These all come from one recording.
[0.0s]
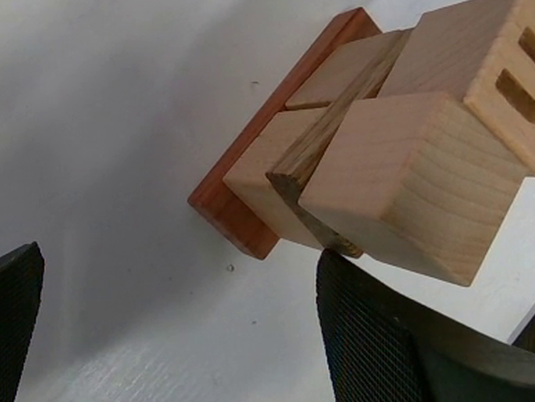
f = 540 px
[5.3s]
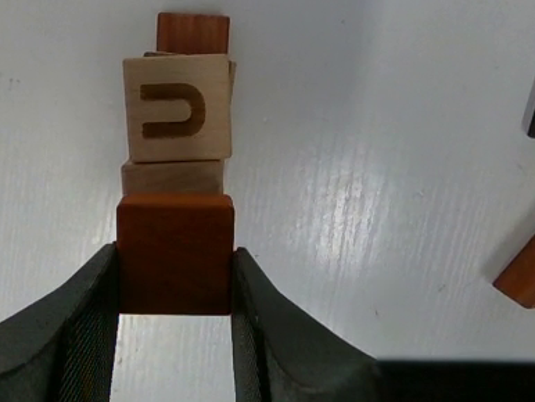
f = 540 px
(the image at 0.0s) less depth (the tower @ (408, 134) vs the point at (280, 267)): The tower @ (408, 134)
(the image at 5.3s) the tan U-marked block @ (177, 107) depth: 151 mm
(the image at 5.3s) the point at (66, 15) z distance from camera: 224 mm
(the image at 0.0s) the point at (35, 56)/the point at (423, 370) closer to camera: The point at (423, 370)
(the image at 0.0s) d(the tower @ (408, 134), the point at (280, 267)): 98 mm
